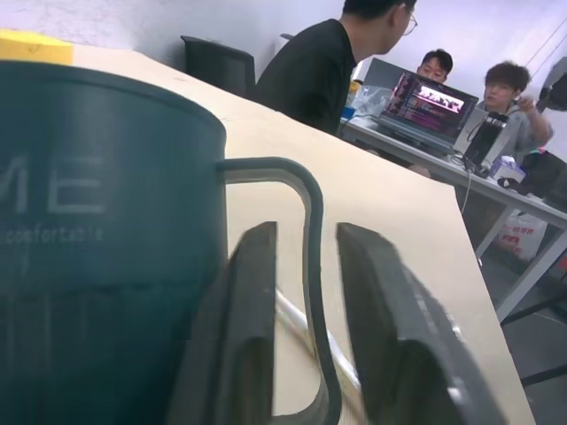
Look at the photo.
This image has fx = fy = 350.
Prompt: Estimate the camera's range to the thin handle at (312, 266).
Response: ~10 cm

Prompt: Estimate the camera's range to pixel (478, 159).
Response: ~128 cm

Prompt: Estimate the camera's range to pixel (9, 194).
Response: ~6 cm

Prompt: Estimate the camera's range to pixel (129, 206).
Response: ~7 cm

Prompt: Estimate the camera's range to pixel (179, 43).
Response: ~100 cm

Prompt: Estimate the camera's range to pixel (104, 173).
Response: ~7 cm

